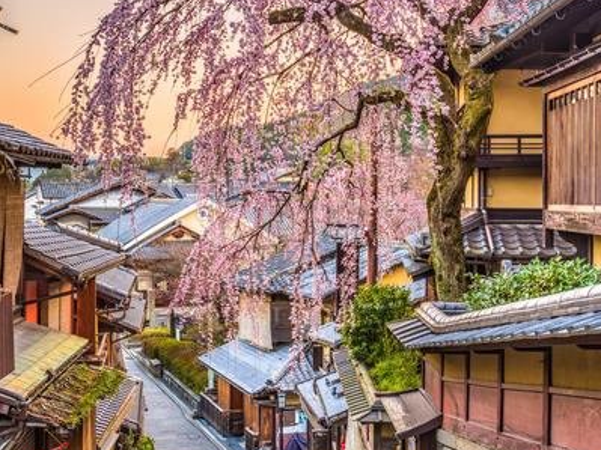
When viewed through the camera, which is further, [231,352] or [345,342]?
[231,352]

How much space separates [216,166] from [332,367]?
1537cm

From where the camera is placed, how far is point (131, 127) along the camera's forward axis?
10902mm

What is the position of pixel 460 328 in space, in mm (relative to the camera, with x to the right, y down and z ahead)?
(1930, 1257, 10942)

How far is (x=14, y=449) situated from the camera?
12.4 m

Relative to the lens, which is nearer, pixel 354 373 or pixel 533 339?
pixel 533 339

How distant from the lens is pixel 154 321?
56.4 meters

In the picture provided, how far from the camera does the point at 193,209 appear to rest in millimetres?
51293

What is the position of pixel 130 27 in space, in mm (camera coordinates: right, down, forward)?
(-1996, -2313, 10635)

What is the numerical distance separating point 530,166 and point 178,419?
1025 inches

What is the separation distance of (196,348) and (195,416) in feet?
17.1

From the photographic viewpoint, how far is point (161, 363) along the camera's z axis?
50.1 meters

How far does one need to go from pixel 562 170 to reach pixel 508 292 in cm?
166

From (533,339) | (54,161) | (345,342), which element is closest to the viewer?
(533,339)

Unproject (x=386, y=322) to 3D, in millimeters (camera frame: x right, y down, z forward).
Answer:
(1585, 1808, 16707)

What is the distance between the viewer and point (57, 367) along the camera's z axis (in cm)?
1327

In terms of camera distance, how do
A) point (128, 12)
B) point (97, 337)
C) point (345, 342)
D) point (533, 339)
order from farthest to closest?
point (97, 337) > point (345, 342) > point (128, 12) > point (533, 339)

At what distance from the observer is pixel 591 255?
11.8 m

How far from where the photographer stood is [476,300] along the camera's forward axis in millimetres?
12073

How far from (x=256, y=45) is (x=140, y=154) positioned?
6.41ft

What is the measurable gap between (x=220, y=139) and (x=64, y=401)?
4.28 m

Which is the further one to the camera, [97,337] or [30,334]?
[97,337]

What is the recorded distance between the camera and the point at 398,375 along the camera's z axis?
52.0 feet
